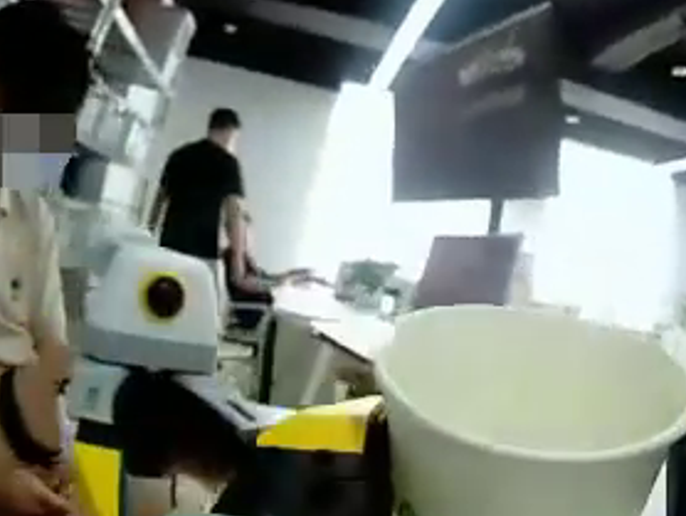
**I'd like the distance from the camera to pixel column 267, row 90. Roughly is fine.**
5.3 m.

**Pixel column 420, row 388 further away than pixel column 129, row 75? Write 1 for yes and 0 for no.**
0

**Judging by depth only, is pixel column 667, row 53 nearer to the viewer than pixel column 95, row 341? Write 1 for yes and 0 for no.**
0

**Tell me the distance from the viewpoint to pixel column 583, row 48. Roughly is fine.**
3.8 m.

